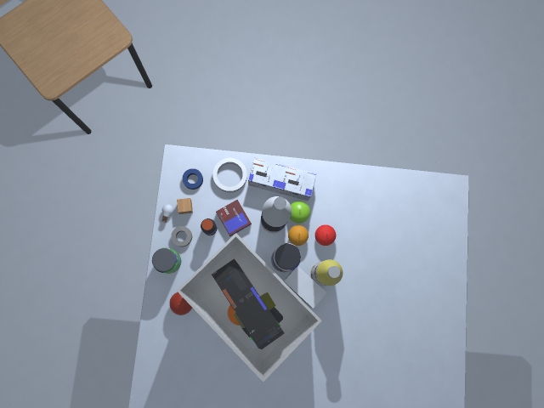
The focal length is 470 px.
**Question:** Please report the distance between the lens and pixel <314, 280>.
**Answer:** 4.3 ft

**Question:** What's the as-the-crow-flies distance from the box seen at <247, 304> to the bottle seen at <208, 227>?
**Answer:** 0.8 ft

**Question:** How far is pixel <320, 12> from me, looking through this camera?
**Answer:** 8.2 ft

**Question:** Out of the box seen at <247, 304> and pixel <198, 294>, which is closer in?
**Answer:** the box seen at <247, 304>

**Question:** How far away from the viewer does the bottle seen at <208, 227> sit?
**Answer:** 4.2 ft

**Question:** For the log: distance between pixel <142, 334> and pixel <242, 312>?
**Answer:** 1.2 ft

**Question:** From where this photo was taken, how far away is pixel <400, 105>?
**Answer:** 8.0 ft

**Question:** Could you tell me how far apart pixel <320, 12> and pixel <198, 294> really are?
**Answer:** 5.9 ft

